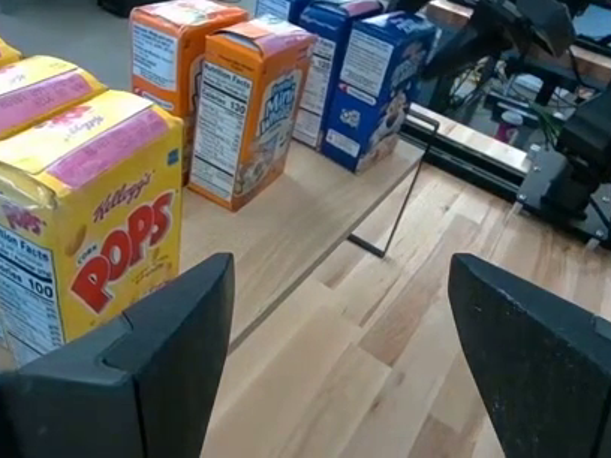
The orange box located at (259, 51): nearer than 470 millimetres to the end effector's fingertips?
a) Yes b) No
a
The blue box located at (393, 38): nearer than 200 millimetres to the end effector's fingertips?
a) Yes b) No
b
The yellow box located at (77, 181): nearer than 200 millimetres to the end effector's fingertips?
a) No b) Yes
b
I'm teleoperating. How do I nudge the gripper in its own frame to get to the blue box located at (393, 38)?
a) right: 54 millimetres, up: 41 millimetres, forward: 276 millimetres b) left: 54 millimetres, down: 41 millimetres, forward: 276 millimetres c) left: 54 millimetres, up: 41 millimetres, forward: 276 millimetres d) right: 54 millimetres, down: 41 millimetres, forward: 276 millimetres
a
